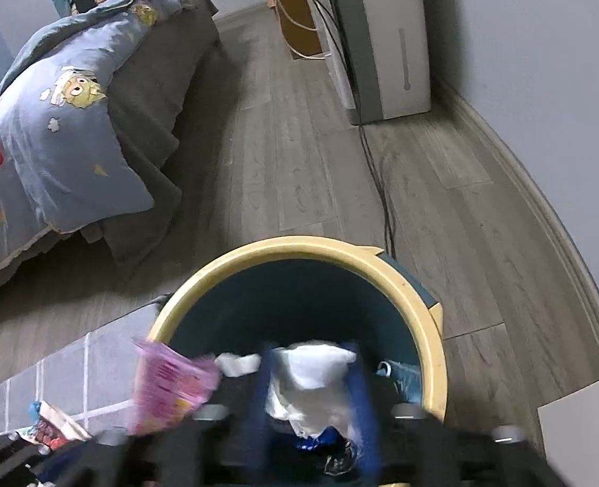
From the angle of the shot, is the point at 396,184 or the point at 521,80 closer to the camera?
the point at 521,80

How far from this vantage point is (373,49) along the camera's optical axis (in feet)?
2.140

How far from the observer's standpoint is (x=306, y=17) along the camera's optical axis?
109.3 cm

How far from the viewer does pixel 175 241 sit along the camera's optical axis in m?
0.745

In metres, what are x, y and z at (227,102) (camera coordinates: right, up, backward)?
(-0.274, 0.543, -1.142)

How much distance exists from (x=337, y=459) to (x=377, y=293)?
22.3 cm

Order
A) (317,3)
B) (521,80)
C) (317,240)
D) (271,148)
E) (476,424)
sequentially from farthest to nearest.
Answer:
(271,148) → (317,3) → (521,80) → (476,424) → (317,240)

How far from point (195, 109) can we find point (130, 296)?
0.836 meters

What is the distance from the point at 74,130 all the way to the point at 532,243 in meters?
0.861

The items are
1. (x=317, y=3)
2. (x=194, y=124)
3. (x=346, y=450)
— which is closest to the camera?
(x=346, y=450)

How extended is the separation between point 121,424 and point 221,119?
39.96 inches

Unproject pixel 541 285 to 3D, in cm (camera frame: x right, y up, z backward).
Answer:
(41.6, -6.2, -44.2)

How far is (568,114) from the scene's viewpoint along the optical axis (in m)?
0.325

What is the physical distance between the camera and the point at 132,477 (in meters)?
0.057

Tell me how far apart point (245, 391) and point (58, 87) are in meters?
0.657

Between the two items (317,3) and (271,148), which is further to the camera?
(271,148)

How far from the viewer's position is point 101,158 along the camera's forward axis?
503mm

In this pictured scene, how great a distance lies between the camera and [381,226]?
23.98 inches

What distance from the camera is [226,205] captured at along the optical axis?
0.768 metres

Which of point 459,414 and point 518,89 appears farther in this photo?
point 518,89

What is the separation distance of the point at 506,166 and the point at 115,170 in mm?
762

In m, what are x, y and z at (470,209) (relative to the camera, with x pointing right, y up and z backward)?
(0.334, 0.072, -0.574)

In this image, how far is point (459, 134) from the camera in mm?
709
